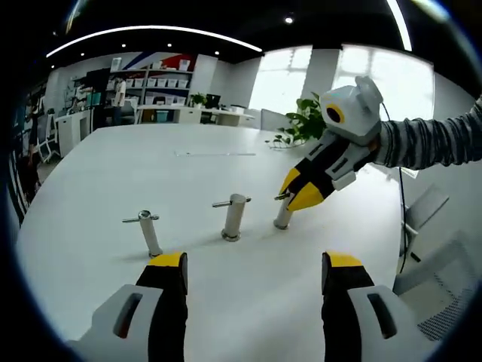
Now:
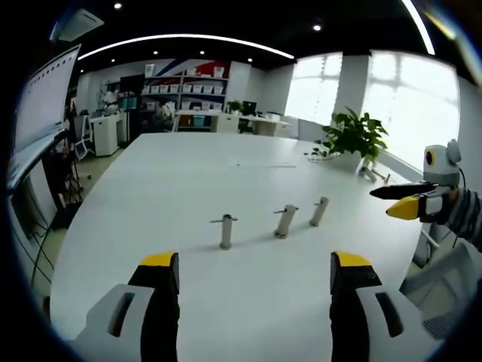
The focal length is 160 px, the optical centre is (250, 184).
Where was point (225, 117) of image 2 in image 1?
[187, 110]
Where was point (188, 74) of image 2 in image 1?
[154, 67]
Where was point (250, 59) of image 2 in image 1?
[217, 52]
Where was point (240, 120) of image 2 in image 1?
[203, 113]
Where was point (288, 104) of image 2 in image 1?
[252, 97]
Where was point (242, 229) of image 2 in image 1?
[183, 231]
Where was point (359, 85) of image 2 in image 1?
[327, 78]
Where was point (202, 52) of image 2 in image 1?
[169, 45]
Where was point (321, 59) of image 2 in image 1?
[290, 52]
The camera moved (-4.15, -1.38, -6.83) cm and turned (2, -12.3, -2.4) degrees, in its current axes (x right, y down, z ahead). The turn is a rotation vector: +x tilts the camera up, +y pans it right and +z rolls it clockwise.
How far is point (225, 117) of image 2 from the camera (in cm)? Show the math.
In image 1: (187, 110)
Lens distortion: too large to triangulate
Depth ≈ 269.1 cm
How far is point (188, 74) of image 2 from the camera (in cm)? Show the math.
In image 1: (154, 67)
Lens distortion: too large to triangulate
Depth ≈ 384.6 cm
